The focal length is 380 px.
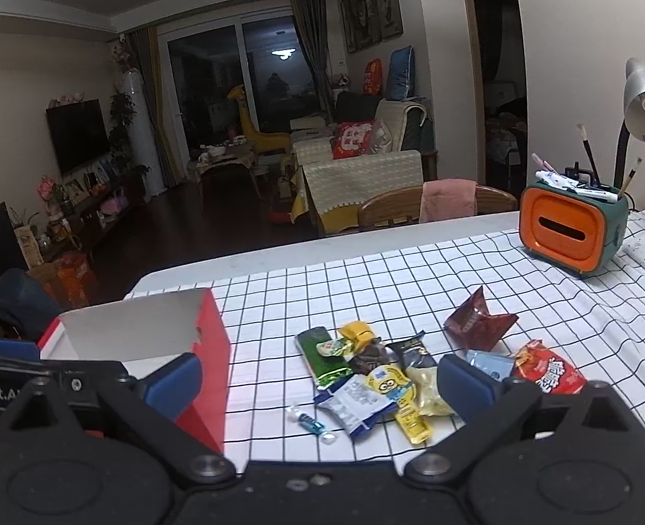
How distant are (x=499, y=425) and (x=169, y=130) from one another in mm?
5315

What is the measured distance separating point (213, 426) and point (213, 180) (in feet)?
13.656

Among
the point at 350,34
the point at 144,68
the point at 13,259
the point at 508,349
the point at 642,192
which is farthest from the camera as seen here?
the point at 144,68

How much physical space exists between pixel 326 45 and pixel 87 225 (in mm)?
3588

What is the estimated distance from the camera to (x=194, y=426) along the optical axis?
1.137 feet

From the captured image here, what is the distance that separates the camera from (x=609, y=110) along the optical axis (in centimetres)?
77.2

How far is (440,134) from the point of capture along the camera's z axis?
219.0 centimetres

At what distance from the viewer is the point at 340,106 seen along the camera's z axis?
425.3cm

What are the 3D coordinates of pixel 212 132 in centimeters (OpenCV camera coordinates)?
(-150.0, -177.1, 476.9)

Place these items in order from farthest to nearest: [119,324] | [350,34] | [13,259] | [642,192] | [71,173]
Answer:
[350,34] > [71,173] > [13,259] > [642,192] > [119,324]

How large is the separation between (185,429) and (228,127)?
190.80 inches

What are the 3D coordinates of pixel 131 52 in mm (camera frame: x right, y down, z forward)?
(-2502, -2764, 3933)

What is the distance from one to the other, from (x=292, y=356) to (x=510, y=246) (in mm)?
482

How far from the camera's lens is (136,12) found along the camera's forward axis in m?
3.538

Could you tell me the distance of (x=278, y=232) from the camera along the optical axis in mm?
2799

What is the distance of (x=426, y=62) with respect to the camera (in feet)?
6.606

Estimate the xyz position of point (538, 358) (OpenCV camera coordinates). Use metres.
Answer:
(0.262, 0.115, 0.391)

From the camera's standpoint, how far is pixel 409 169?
2.145 m

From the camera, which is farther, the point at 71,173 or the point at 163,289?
the point at 71,173

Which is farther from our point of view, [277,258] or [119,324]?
[277,258]

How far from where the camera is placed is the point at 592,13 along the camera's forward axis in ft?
2.248

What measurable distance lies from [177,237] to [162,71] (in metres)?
2.810

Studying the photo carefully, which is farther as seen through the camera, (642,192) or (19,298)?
(19,298)
